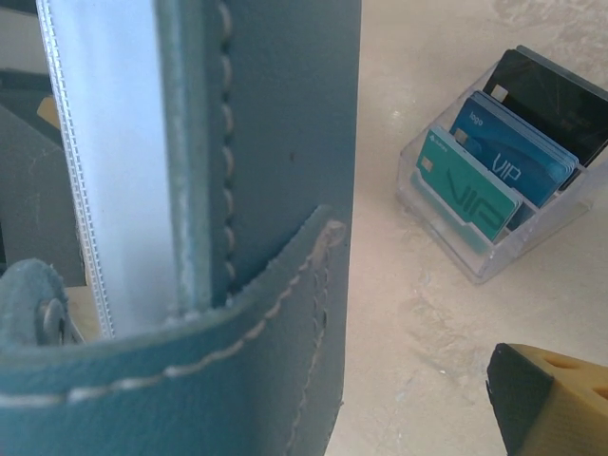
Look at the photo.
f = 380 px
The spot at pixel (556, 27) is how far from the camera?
12.8 inches
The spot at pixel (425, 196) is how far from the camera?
11.9 inches
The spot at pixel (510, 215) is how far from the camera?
9.3 inches
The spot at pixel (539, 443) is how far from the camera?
3.0 inches
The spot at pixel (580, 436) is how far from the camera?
2.6 inches
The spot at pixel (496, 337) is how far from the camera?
9.9 inches
